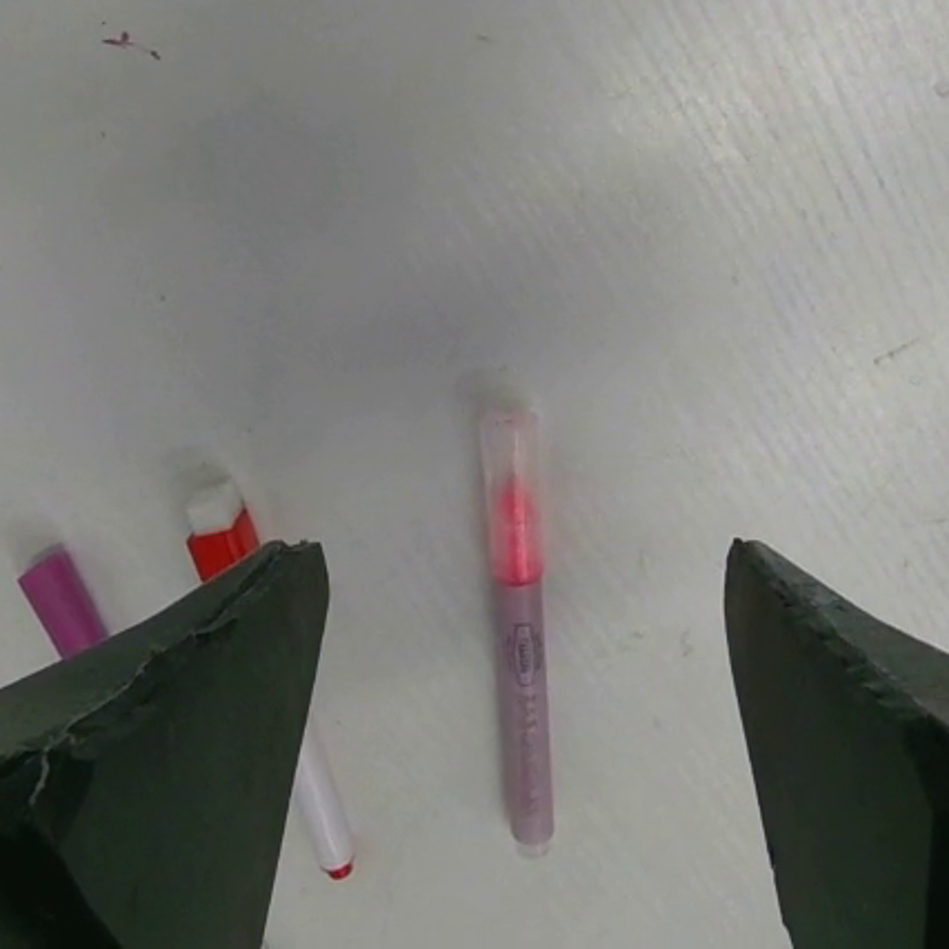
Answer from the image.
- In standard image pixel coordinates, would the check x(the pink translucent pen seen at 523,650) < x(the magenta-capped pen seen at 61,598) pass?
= no
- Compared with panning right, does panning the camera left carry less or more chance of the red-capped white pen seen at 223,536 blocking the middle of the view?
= more
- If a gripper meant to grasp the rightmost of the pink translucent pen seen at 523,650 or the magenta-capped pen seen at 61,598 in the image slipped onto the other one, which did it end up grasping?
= the magenta-capped pen
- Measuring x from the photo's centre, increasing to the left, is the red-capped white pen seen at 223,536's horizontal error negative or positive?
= positive
